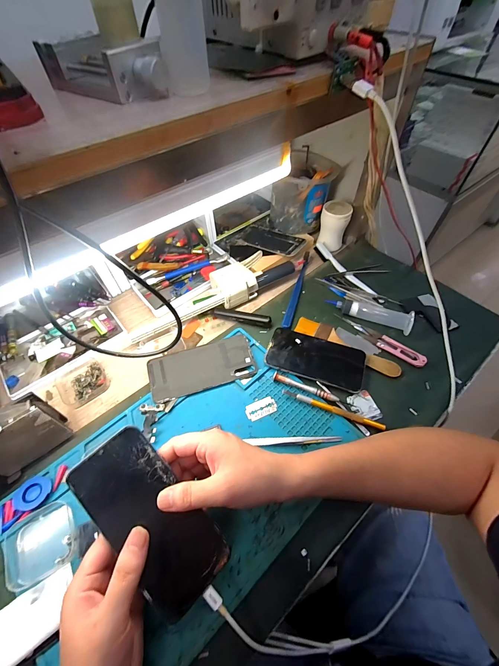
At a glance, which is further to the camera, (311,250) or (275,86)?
(311,250)

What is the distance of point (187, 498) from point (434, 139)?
1.265 meters

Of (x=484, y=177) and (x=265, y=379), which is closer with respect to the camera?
(x=265, y=379)

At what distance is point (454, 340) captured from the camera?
1.482ft

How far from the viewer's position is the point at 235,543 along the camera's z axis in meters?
0.298

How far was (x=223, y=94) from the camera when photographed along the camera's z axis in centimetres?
24.9

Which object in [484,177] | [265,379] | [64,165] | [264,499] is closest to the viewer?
[64,165]

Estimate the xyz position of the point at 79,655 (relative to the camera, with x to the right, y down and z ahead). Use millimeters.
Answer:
(-119, 226, 197)

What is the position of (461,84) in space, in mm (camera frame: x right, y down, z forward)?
(604, -709, 803)

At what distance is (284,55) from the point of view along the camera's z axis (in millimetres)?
286

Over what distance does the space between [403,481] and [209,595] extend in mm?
207

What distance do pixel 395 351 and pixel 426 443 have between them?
0.554 feet

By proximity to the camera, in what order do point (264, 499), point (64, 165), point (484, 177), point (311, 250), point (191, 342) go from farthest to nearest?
point (484, 177), point (311, 250), point (191, 342), point (264, 499), point (64, 165)

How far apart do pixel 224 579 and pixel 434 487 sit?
22.7cm

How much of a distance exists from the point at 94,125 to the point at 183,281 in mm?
329

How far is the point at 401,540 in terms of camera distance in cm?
49.6

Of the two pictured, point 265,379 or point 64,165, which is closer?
point 64,165

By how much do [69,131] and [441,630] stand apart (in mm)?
746

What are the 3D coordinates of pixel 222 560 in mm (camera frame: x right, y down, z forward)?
(-25, 205, 253)

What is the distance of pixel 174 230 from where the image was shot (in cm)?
57.6

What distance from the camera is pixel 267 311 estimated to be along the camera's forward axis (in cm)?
48.7

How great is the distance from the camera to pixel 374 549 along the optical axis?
1.601ft

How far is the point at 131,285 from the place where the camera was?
52.3 cm
